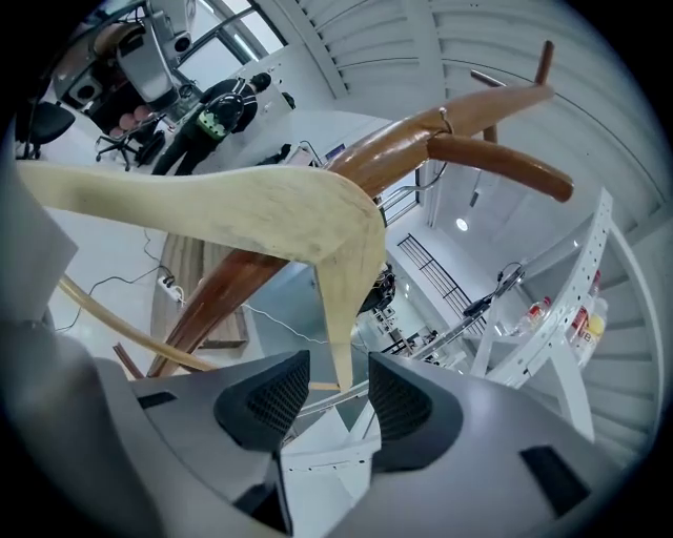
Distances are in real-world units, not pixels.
### Report the point-to-point distance between point x=412, y=130 and point x=211, y=358. Tell me briefly.
Roughly 172.7 centimeters.

### What is the true 3D distance from point x=376, y=187 to point x=410, y=140? Tell me briefly.
They're about 6.0 centimeters apart.

### Of point x=216, y=359 and point x=352, y=163, which lies nearer to the camera? Tell me briefly.
Point x=352, y=163 is nearer.

### In this picture, how far from the camera is point x=376, y=187? Tell me briefly.
It's roughly 9.7 centimeters from the lens.

### Determine whether point x=211, y=358 or point x=410, y=140 is closer to the camera. Tell me briefly.
Point x=410, y=140 is closest.

### Tell me how far into the scene point x=412, y=130 sits, measured from the camera. Tell me briefly.
About 8.7 centimeters from the camera.

### please estimate depth for point x=343, y=174
Tell me briefly.
10.1 centimeters or so.

